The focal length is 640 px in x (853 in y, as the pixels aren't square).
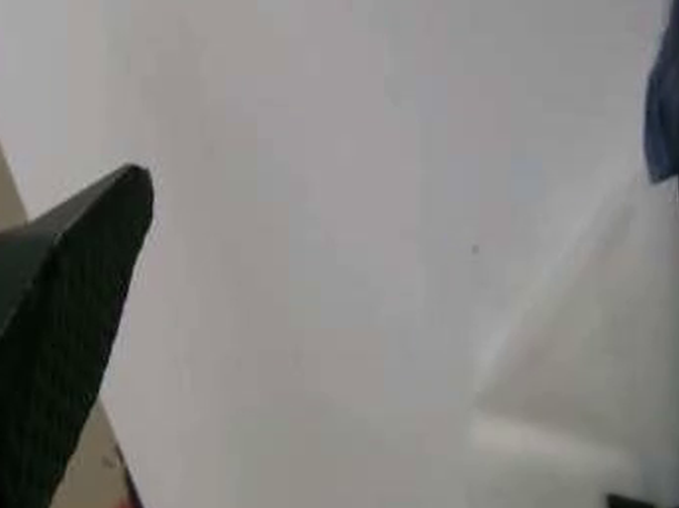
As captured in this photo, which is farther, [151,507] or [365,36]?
[151,507]

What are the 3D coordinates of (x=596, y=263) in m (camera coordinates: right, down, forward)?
(0.070, 0.002, 0.174)

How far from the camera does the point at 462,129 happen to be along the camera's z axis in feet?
0.694

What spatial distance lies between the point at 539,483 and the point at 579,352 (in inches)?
1.51

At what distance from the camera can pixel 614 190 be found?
0.577ft

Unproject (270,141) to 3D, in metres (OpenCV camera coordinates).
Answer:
(-0.033, -0.040, 0.304)

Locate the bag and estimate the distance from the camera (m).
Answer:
(648,489), 0.165 m

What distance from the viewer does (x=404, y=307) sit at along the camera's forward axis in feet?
0.875

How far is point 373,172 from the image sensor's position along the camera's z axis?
0.834 feet

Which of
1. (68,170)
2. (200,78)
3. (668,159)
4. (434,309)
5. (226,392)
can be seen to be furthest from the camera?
(68,170)

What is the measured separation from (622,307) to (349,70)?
12.4cm

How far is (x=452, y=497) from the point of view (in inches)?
11.19

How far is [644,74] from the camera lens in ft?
0.524

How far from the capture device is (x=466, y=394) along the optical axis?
25.4 cm

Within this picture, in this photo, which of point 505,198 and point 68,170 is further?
point 68,170

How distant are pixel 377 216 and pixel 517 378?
0.077 meters

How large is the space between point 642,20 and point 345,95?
121 mm

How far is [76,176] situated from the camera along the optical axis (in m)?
0.560
